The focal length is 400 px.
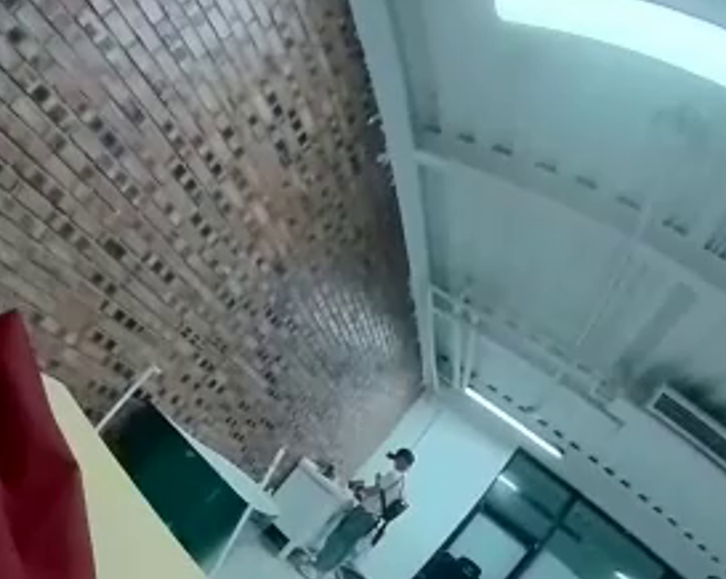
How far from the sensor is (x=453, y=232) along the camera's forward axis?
132.32 inches

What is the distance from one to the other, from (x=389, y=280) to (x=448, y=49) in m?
1.554

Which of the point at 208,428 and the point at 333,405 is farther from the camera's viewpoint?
the point at 333,405

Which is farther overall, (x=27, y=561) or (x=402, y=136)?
(x=402, y=136)

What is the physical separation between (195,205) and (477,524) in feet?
14.326

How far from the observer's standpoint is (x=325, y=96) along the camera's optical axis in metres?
1.842

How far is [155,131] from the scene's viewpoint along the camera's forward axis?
1.263m

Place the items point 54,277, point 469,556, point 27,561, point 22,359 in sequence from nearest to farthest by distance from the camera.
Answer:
point 27,561 < point 22,359 < point 54,277 < point 469,556

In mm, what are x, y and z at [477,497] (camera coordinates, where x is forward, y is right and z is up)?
(4137, 1378, -2243)

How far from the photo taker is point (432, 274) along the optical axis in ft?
12.896

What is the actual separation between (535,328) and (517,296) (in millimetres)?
376

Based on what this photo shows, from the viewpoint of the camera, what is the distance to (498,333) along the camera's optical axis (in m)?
3.541

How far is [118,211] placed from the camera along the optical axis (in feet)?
4.098

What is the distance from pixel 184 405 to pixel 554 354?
2963mm

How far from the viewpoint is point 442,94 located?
7.910 ft

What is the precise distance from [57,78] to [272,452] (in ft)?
8.719

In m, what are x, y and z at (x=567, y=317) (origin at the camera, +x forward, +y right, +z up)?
(3.128, 1.591, -0.157)

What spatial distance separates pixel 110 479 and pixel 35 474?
269 mm

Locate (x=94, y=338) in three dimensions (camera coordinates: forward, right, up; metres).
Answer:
(1.316, -1.013, -0.142)

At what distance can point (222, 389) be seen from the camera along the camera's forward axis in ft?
6.731

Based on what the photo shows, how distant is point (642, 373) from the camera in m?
2.866

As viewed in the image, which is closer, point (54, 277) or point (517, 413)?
point (54, 277)

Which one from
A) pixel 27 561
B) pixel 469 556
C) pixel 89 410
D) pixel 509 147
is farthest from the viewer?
pixel 469 556
